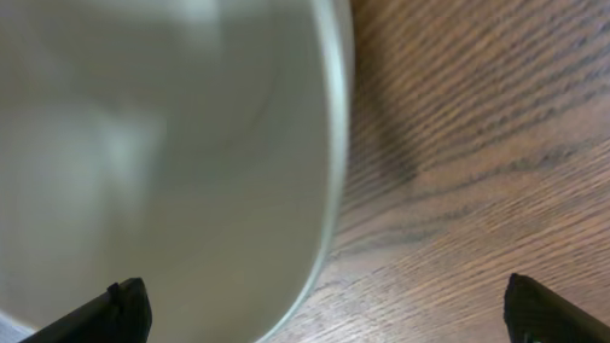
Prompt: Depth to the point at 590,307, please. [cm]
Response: 13.4cm

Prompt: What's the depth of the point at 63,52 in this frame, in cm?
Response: 15.1cm

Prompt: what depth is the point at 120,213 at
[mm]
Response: 177mm

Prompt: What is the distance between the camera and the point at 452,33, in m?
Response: 0.104m

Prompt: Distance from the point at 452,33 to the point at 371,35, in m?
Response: 0.022m

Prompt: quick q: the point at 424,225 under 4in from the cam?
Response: no

